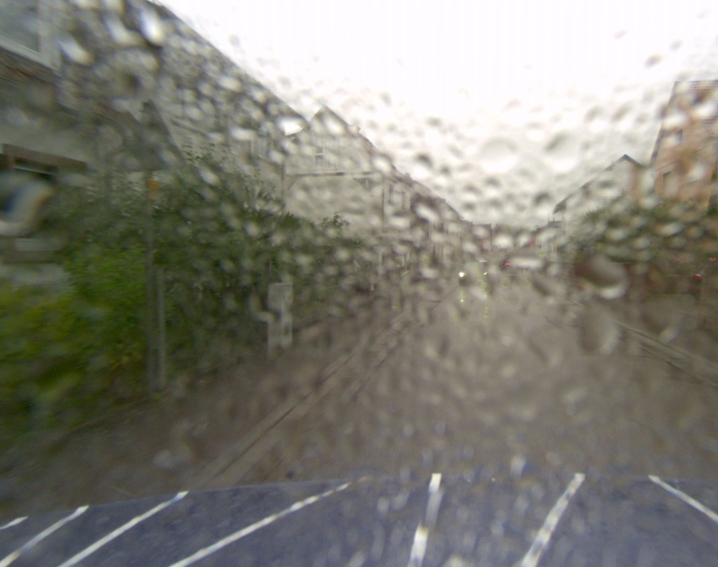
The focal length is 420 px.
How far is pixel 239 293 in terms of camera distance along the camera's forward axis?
670 cm

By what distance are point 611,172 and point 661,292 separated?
28515mm

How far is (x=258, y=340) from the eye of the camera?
24.0ft

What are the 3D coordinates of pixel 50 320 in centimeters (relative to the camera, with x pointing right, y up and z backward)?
(-255, -30, -421)

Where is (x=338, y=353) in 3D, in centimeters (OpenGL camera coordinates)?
(-27, -122, -775)

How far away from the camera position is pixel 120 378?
4.70 meters

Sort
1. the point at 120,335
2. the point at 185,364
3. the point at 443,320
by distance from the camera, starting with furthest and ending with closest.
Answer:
the point at 443,320 > the point at 185,364 > the point at 120,335

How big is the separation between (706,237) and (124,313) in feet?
73.7

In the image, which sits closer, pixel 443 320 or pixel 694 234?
pixel 443 320

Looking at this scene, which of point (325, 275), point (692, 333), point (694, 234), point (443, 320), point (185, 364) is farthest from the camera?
point (694, 234)

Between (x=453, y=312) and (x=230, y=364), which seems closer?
(x=230, y=364)

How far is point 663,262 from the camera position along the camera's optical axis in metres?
14.4

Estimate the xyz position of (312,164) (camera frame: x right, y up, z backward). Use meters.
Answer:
(-2.54, 7.12, -25.97)

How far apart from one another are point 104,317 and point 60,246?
3.17m

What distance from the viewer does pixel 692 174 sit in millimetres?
22586

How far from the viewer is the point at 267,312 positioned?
275 inches

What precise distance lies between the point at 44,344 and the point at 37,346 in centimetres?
5

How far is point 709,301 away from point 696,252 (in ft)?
31.9

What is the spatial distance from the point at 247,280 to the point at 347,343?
2.41 m

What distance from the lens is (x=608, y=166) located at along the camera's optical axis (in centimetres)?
3706

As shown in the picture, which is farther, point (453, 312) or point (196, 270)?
point (453, 312)

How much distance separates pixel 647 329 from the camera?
877cm

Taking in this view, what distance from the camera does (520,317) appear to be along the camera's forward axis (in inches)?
440
